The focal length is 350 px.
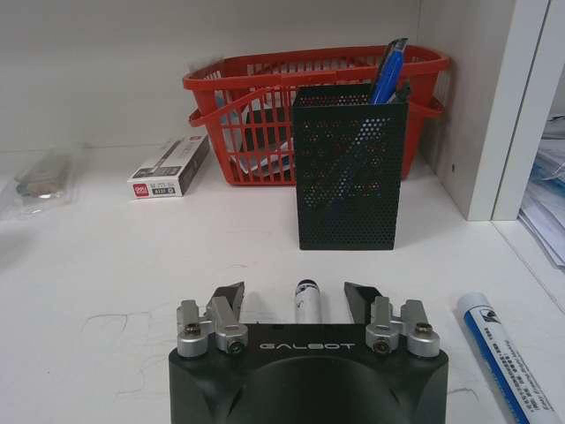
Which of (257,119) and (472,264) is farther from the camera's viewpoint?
(257,119)

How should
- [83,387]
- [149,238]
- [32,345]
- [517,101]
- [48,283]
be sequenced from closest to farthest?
[83,387]
[32,345]
[517,101]
[48,283]
[149,238]

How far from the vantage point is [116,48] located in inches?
18.66

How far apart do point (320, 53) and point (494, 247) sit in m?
0.314

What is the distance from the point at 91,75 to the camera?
49.7 centimetres

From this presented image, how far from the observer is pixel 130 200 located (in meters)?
0.377

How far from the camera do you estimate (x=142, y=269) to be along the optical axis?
269mm

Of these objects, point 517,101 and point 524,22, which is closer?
point 524,22

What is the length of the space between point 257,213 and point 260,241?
4.7 centimetres

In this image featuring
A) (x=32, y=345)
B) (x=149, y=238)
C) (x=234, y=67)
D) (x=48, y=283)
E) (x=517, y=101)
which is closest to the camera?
(x=32, y=345)

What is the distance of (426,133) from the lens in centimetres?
39.8

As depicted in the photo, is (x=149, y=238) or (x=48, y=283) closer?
(x=48, y=283)

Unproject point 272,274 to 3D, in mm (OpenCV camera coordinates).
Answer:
(-4, 43, 252)

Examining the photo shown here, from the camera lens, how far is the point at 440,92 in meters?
0.345

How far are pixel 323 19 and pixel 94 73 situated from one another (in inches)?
13.03

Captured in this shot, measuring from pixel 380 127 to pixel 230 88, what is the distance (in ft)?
0.487

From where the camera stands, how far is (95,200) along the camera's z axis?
387 mm

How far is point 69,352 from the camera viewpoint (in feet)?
0.677

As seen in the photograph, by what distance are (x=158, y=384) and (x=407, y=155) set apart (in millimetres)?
291

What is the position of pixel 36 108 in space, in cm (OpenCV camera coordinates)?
(-37.6, -16.7, 53.3)

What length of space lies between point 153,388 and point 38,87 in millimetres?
529

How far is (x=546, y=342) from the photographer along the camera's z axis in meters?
0.183

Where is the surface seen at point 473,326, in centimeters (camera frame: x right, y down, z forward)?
(10.4, 5.9, 18.3)
